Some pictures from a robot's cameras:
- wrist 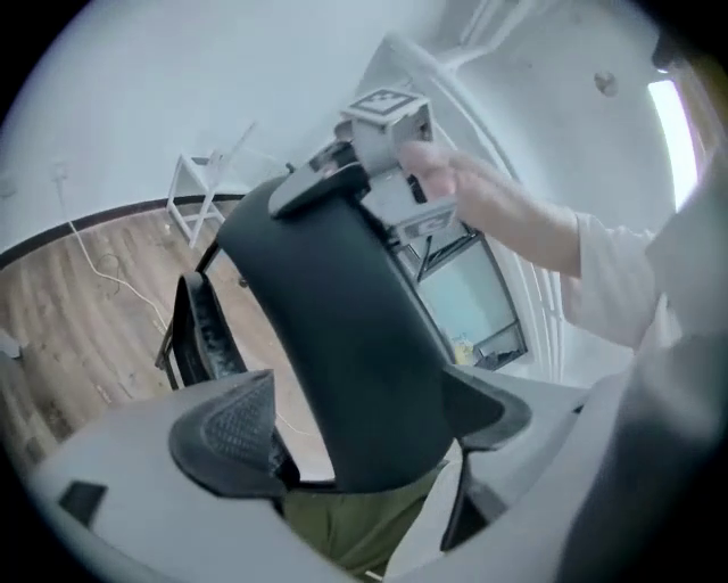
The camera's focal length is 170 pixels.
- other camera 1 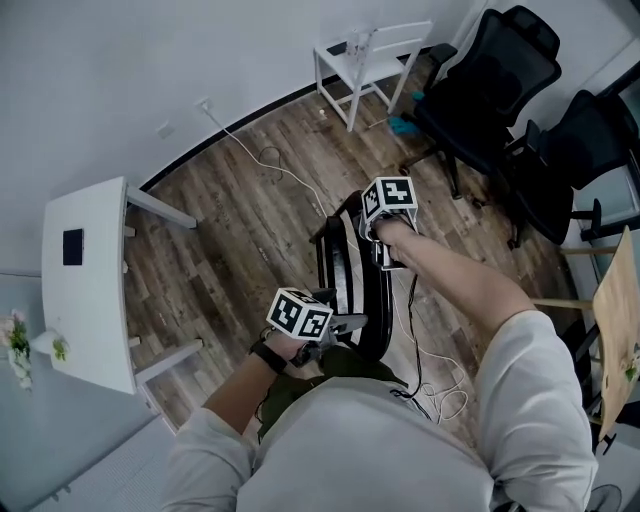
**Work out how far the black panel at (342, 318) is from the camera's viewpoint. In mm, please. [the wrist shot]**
148

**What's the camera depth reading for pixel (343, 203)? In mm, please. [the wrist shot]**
154

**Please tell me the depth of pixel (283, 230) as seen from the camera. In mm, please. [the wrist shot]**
164

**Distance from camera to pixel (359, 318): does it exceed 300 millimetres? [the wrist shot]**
No.

